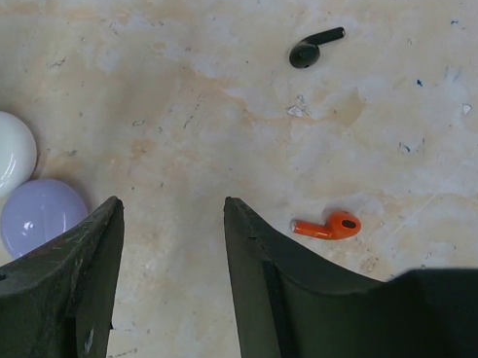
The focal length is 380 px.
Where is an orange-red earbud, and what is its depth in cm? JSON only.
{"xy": [329, 226], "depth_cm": 19.2}
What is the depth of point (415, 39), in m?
0.195
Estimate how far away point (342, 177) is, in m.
0.197
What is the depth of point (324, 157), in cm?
19.9
